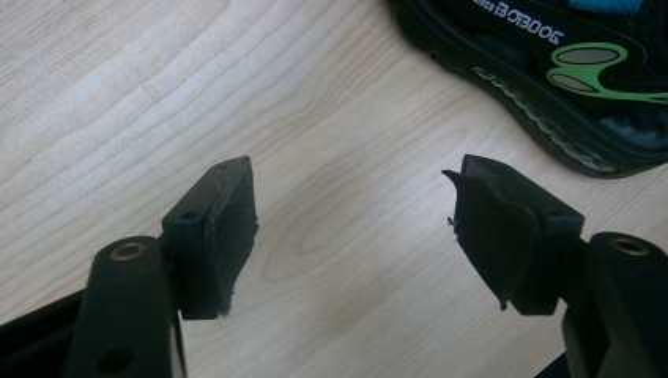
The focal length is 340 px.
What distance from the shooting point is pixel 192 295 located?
77 mm

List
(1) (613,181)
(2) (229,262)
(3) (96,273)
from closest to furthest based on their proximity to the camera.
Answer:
(3) (96,273), (2) (229,262), (1) (613,181)

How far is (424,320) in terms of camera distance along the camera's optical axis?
17.6 centimetres

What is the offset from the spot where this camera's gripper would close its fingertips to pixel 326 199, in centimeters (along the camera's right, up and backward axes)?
(-0.8, -1.0, -6.4)

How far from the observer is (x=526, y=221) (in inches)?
2.97

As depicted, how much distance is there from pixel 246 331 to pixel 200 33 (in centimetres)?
14.8

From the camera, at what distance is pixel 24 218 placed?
0.530 ft

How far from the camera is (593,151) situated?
0.158 meters

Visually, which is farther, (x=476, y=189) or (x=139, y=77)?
(x=139, y=77)

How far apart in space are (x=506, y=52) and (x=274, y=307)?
0.527ft

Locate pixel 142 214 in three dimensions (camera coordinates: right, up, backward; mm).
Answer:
(-93, -12, -165)

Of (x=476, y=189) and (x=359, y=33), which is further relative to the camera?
(x=359, y=33)

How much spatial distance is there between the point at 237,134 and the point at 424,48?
0.336 ft

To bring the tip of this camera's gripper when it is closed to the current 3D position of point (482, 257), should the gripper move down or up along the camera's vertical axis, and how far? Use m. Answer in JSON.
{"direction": "down", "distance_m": 0.023}

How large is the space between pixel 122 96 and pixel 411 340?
0.188 meters

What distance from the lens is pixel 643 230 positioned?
18.3 cm

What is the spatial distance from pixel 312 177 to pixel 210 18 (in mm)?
93

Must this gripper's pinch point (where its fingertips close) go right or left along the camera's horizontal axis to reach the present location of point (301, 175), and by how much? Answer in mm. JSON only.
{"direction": "left", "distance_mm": 21}

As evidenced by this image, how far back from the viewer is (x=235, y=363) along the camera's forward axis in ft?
0.555

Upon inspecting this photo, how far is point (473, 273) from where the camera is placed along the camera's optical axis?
0.581 feet

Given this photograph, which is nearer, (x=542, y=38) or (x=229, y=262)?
(x=229, y=262)

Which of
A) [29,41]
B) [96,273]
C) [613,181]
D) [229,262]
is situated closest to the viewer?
[96,273]

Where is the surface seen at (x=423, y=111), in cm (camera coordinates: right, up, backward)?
(4.5, 4.0, -17.5)

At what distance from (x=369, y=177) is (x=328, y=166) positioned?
0.84 inches

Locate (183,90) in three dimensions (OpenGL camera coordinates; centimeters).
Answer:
(-7.4, 4.8, -16.6)

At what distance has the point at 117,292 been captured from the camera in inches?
2.38

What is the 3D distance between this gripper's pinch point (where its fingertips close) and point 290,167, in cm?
6.8
